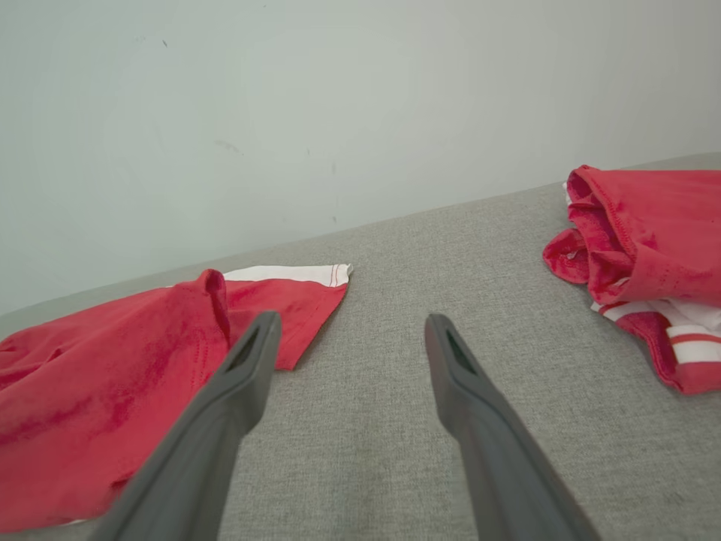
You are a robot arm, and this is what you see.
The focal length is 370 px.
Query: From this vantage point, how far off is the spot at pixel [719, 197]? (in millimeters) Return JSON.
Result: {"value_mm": 228}
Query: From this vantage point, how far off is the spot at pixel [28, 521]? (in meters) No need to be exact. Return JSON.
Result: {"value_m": 0.18}
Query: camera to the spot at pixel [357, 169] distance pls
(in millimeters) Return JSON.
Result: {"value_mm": 609}
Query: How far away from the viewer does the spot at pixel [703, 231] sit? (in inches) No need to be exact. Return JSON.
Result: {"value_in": 7}
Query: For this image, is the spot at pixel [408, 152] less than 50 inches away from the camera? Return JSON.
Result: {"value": true}
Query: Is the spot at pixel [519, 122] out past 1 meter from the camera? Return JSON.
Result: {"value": false}
